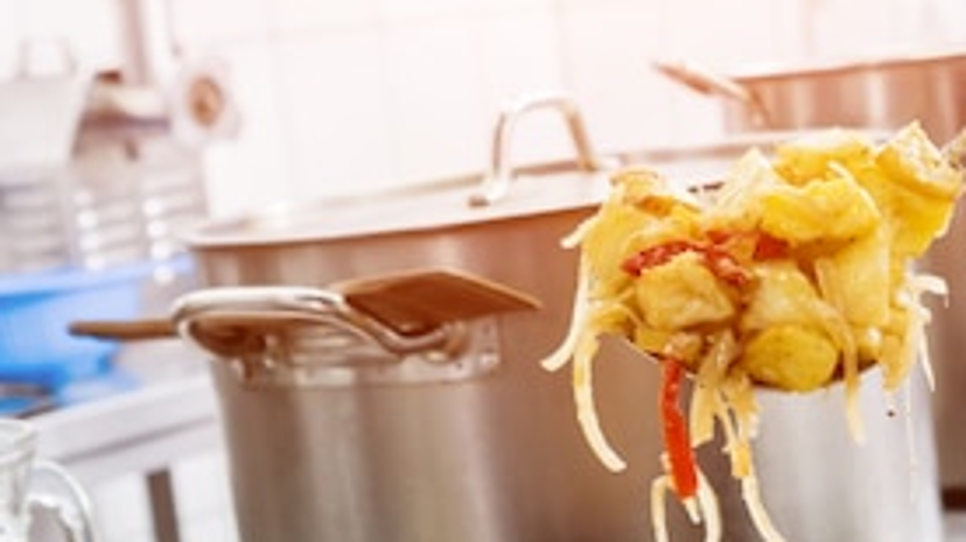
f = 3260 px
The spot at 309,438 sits 1.46 m from the camera.
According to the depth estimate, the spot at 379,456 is 1.45 m from the camera.
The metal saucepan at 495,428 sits 1.43 m from the camera.
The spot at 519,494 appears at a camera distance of 1.44 m.
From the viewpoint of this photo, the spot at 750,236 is 1.30 m away.
